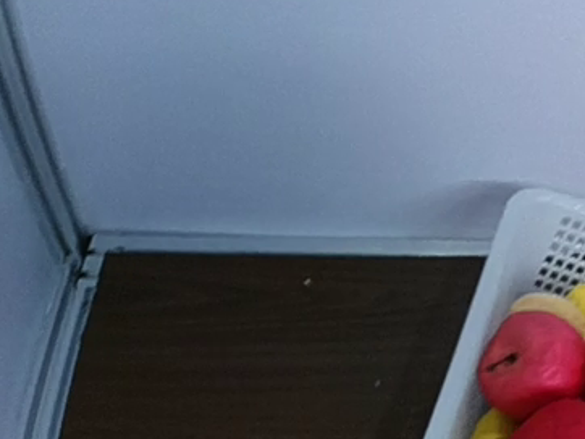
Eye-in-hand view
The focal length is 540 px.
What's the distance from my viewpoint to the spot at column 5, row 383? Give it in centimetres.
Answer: roughly 40.9 centimetres
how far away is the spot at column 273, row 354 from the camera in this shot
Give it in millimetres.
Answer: roughly 439 millimetres
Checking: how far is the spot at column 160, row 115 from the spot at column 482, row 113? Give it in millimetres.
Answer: roughly 274 millimetres
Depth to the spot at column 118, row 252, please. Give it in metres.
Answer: roughly 0.518 metres
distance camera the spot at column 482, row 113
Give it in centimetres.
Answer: roughly 43.7 centimetres
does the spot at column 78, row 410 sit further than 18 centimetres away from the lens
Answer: yes
